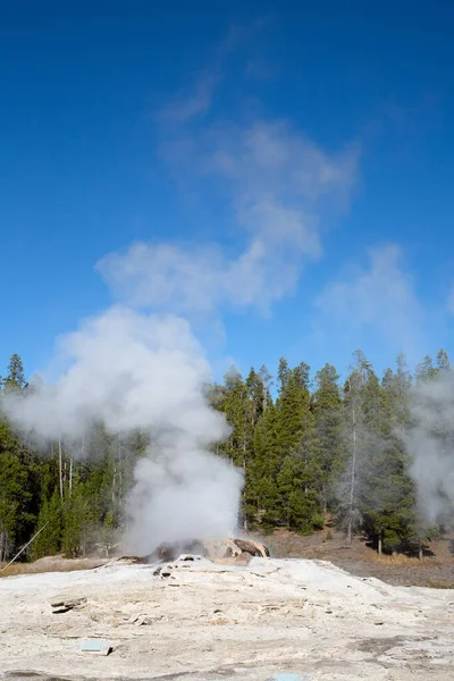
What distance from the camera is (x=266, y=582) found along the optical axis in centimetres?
2017

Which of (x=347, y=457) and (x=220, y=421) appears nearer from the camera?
(x=220, y=421)

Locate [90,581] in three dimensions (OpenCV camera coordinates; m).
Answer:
(-4.99, 8.79, 21.70)

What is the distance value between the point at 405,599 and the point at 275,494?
32546mm

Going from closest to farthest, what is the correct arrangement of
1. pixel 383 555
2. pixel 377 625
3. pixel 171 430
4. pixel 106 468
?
pixel 377 625 → pixel 171 430 → pixel 383 555 → pixel 106 468

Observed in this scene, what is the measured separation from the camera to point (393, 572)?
32719mm

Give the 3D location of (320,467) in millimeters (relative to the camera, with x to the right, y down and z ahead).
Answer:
(8394, 11344, 53375)

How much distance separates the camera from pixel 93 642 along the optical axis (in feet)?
47.5

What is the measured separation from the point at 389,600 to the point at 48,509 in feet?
99.2

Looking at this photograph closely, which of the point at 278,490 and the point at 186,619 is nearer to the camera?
the point at 186,619

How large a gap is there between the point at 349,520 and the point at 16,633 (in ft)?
108

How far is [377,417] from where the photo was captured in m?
46.5

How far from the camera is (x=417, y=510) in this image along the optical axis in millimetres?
39625

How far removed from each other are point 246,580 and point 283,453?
3773cm

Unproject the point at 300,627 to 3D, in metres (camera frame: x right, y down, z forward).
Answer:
(2.04, 7.99, 16.59)

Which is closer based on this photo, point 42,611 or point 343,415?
point 42,611

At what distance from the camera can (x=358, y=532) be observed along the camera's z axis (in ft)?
156

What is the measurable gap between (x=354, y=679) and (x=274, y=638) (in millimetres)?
4335

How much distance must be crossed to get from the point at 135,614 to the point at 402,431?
27998 millimetres

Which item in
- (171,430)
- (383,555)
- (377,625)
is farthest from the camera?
(383,555)

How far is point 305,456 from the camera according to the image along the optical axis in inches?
2121

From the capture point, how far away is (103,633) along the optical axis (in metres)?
15.9

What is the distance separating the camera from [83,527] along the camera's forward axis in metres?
41.3
